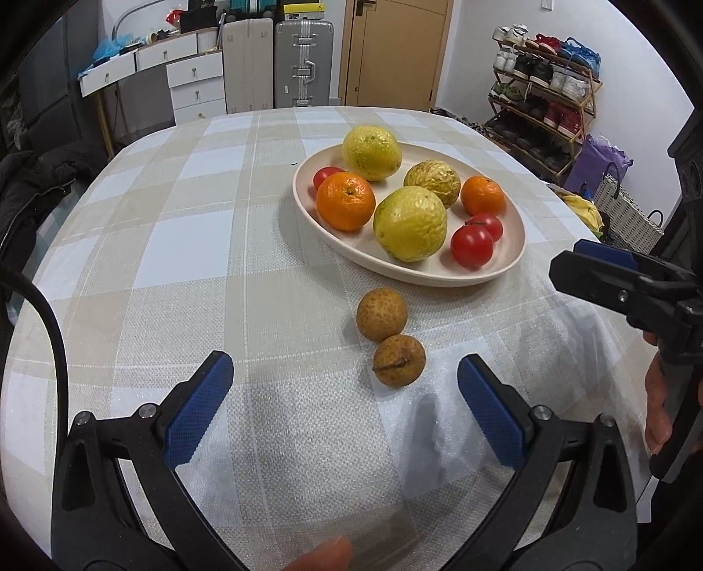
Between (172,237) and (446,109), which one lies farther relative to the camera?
(446,109)

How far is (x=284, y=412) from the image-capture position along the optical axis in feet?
0.438

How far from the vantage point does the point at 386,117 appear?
494mm

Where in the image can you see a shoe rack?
(545,92)

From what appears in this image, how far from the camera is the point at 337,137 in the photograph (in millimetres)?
384

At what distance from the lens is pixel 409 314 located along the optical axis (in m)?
0.184

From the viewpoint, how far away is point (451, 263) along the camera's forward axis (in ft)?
0.695

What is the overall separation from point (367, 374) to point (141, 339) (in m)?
0.157

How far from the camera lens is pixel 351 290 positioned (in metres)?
0.193

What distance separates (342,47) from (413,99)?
0.873 m

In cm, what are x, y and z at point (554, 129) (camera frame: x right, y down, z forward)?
(126.8, -88.7, 107.5)

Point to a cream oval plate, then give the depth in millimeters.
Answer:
(505,247), 223 millimeters

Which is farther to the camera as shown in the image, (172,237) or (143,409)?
(172,237)

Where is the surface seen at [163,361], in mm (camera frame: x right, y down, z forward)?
(-118, 55, 141)

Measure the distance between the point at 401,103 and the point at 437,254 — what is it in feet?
8.351

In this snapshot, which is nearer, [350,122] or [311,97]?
[350,122]

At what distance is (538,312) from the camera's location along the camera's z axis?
0.628 feet

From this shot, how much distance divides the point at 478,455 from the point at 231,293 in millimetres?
196

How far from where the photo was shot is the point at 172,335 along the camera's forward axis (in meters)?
0.154
